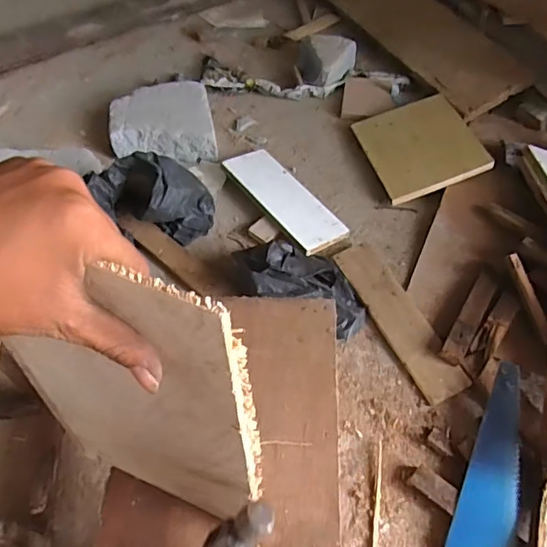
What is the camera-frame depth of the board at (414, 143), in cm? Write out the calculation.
Edges: (372, 167), (471, 129)
Physical size across the view: about 20.7 cm
Size in the image = sqrt((471 - 372)^2 + (167 - 129)^2) = 106 px
Focal length: about 530 px
Distance from the camera = focal length * physical size / size in the image = 530 * 20.7 / 106 = 103.5 cm
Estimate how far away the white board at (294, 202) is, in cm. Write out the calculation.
Edges: (242, 154), (332, 245)
Physical size across the view: about 23.5 cm
Size in the image = sqrt((332 - 242)^2 + (245 - 154)^2) = 128 px
Distance from the camera = focal length * physical size / size in the image = 530 * 23.5 / 128 = 97.3 cm
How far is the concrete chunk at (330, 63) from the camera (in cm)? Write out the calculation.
Edges: (297, 60), (355, 60)
Physical size across the view: about 13.1 cm
Size in the image = 355 - 297 = 58 px
Distance from the camera = focal length * physical size / size in the image = 530 * 13.1 / 58 = 119.7 cm
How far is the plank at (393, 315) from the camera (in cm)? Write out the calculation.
Edges: (350, 246), (452, 396)
Physical size across the view: about 29.1 cm
Size in the image = sqrt((452 - 350)^2 + (396 - 246)^2) = 181 px
Distance from the camera = focal length * physical size / size in the image = 530 * 29.1 / 181 = 85.2 cm
